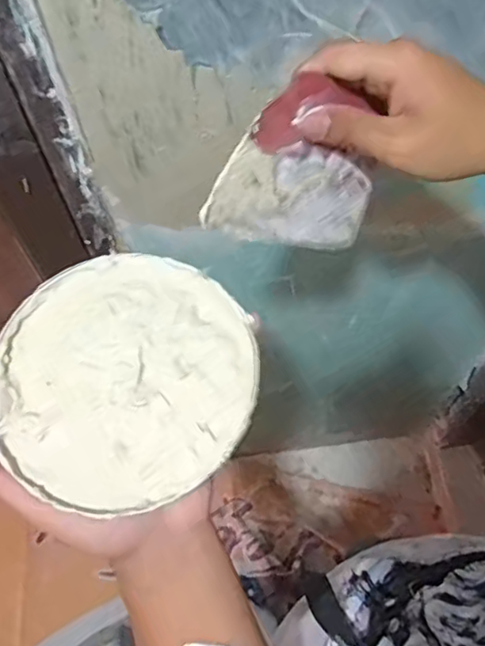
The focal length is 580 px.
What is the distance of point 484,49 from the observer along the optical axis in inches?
18.55

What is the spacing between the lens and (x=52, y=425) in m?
0.339

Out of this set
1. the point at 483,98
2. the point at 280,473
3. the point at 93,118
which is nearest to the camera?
the point at 483,98

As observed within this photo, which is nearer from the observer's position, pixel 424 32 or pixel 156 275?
pixel 156 275

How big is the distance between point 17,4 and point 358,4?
0.836 ft

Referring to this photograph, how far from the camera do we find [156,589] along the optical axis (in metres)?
0.351

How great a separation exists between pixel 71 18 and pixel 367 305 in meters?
0.586

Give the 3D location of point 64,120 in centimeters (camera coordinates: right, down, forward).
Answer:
(-15.8, -18.1, 50.6)

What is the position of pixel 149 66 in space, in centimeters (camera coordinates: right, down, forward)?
(-7.6, -21.1, 45.8)

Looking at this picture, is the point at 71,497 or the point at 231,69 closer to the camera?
the point at 71,497

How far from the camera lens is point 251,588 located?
1.345 meters

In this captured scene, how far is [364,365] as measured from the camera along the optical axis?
1.037 metres

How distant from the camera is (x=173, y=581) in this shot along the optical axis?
35.0 cm

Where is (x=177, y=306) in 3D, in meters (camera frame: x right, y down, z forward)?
(-0.040, -0.011, 0.366)

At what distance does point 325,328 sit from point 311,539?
2.184ft

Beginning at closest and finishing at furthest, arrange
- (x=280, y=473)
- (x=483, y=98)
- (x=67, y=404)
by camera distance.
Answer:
(x=483, y=98) < (x=67, y=404) < (x=280, y=473)

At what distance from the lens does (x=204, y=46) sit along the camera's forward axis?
0.447 metres

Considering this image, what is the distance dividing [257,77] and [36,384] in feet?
1.004

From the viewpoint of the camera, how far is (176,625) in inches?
13.81

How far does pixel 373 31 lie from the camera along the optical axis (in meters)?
0.444

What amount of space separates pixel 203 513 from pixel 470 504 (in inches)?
47.36

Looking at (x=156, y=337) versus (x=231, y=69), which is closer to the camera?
(x=156, y=337)

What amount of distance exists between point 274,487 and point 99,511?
3.902ft
